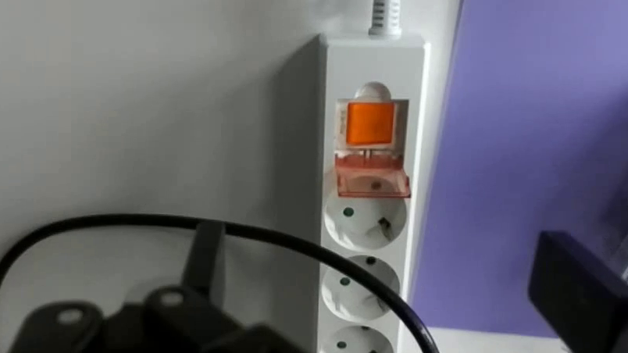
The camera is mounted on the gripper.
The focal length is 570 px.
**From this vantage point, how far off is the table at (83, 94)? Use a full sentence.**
From where the picture was taken, the table at (83, 94) is about 30.3 cm away.

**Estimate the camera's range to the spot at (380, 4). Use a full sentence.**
The distance from the camera to the spot at (380, 4) is 26.8 cm.

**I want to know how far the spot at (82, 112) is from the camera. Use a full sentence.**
The range from the camera to the spot at (82, 112) is 30.6 cm.

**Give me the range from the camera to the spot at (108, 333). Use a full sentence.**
The range from the camera to the spot at (108, 333) is 10.8 cm.

